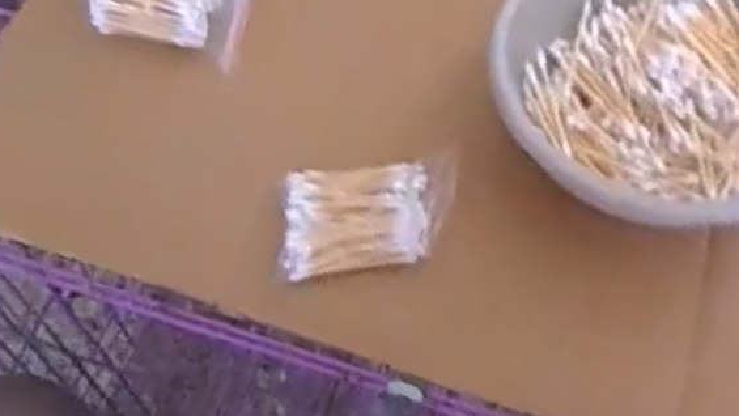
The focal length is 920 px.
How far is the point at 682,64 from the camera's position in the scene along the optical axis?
1.698ft

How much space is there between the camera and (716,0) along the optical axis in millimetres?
539

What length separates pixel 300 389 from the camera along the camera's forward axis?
1.06 m

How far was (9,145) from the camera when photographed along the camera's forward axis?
60.9 cm

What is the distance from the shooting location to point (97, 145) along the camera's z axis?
2.122 feet

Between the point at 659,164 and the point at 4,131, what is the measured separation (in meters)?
0.41

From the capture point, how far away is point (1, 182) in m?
0.61

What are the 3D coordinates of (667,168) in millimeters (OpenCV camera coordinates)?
(165, -22, 513)

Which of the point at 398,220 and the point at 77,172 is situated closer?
the point at 398,220

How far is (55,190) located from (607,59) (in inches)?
14.86

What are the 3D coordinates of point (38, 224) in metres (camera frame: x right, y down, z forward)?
(-0.229, 0.011, 0.638)

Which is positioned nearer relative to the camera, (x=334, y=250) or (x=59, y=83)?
(x=334, y=250)

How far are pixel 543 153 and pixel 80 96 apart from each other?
0.32 metres

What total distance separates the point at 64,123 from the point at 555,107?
329 millimetres

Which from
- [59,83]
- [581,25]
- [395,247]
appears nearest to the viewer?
[395,247]

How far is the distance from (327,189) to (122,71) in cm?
20.4

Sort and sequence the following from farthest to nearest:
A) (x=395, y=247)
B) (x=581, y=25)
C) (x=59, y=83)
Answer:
(x=59, y=83)
(x=581, y=25)
(x=395, y=247)

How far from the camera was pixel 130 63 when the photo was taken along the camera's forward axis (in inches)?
25.20

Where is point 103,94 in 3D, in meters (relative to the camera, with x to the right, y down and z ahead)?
(-0.184, -0.078, 0.639)

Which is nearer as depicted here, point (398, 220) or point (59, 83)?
point (398, 220)

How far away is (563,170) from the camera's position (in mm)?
509

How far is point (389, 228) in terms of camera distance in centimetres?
49.8

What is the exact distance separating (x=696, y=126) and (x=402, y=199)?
0.17 m
